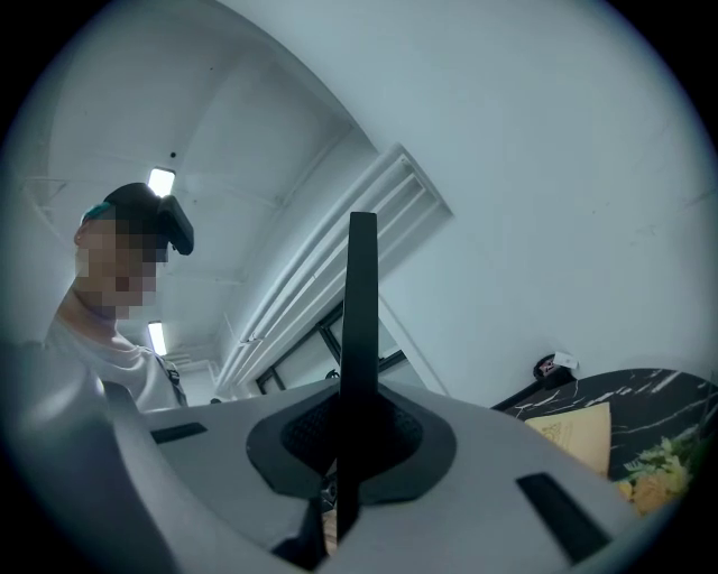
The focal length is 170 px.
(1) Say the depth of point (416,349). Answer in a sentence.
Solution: The estimated depth of point (416,349) from the camera is 5 ft.
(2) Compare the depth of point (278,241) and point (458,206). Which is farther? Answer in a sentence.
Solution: Between point (278,241) and point (458,206), the object deeper in the scene is point (278,241).
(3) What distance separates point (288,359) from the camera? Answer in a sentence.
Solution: From where the picture was taken, point (288,359) is about 9 ft away.
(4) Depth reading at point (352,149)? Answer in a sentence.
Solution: Point (352,149) sits 5 ft from the camera.
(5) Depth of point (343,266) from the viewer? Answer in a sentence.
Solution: Seen from the camera, point (343,266) lies at a depth of 6 ft.
